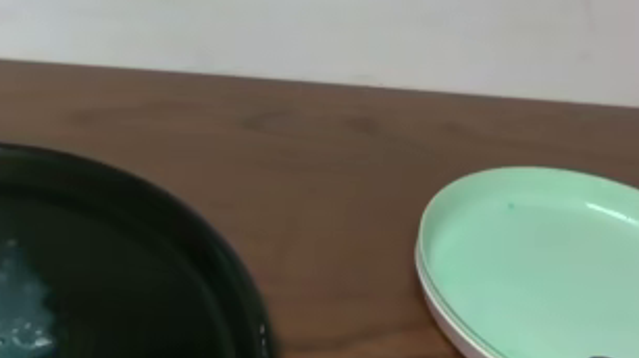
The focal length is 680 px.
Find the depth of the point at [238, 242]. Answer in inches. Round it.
approximately 16 inches
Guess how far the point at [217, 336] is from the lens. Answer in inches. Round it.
approximately 13 inches
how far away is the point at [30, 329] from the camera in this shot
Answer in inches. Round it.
approximately 12 inches
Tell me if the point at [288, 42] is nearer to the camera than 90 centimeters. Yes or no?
yes
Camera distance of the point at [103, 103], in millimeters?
approximately 539 millimeters
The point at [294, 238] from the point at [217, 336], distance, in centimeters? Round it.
approximately 10 centimeters
